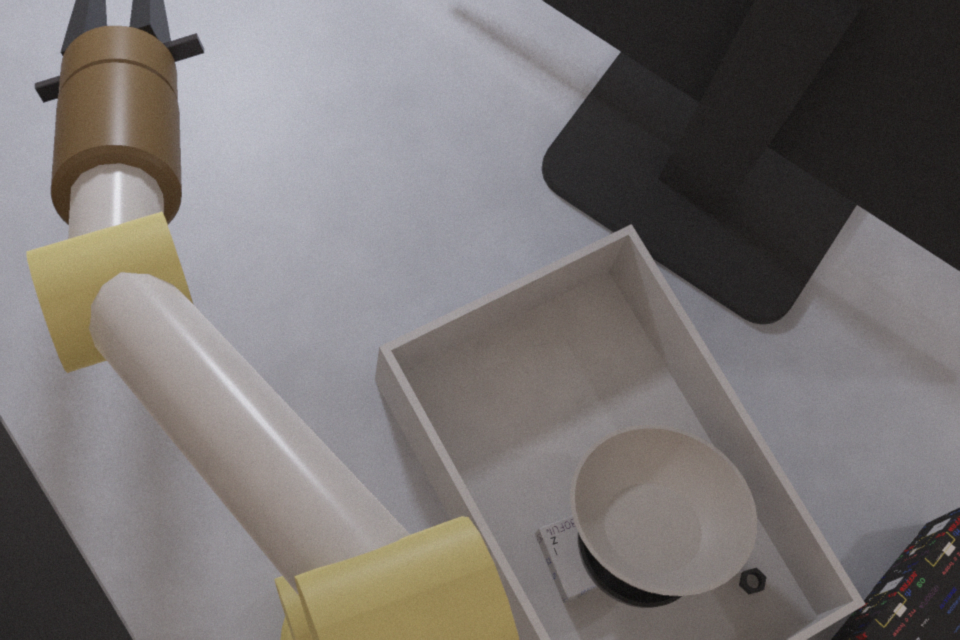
What is the distance between the camera and the monitor at <836, 133>? Use cm. Leave out the unit.
Answer:
94.7
What depth would a depth sensor at the camera report for the bowl at <663, 510>? Use cm. Leave out the unit.
Answer:
94.6
What is the depth value of the nut at <759, 577>? Use cm. Leave out the unit.
Answer:
98.6
how far apart the monitor at <836, 133> and the bowl at <663, 510>
Use cm. Leave out the unit.
Answer:
27.8
